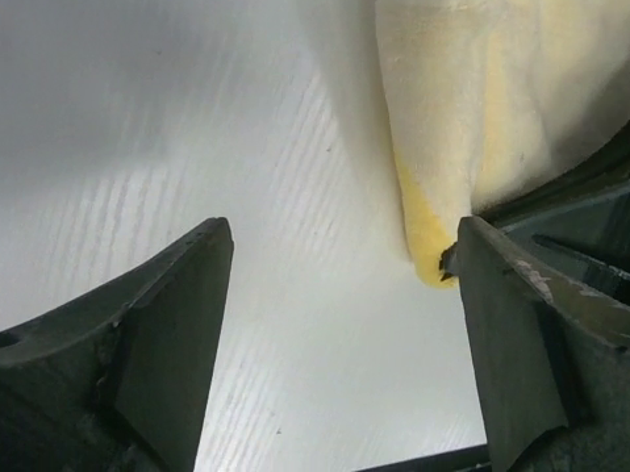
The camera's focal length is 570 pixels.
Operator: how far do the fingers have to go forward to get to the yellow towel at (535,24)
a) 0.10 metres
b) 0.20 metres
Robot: a
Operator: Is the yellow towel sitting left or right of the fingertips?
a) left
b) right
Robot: b
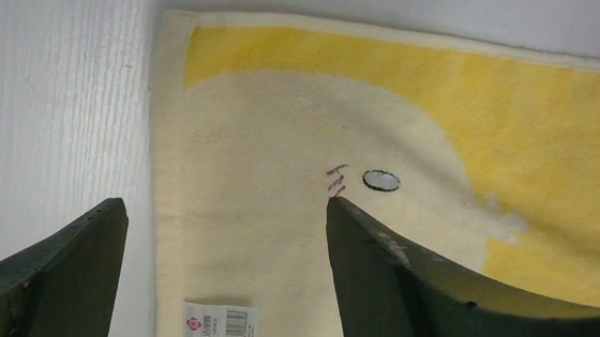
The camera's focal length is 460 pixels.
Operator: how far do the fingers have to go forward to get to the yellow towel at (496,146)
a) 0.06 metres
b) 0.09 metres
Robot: b
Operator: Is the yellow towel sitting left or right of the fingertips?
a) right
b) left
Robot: a
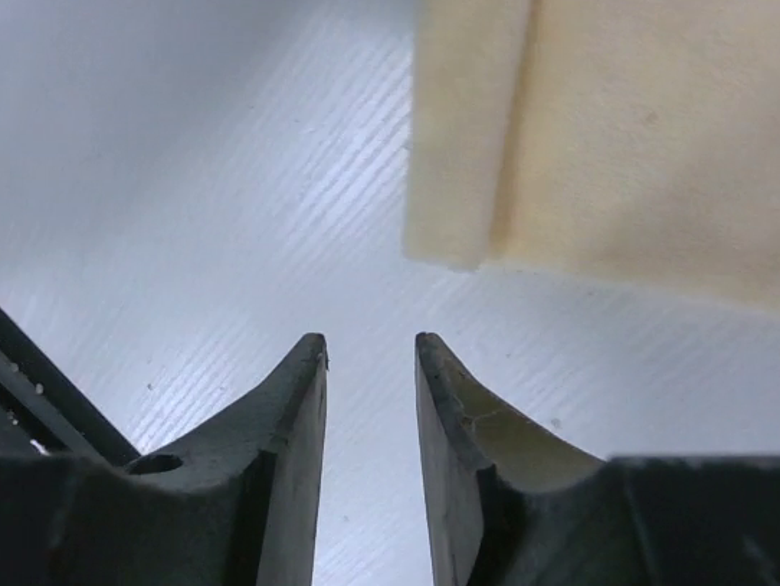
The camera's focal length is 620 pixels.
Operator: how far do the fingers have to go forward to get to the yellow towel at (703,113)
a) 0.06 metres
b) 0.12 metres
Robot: a
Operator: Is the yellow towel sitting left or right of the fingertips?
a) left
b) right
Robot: b
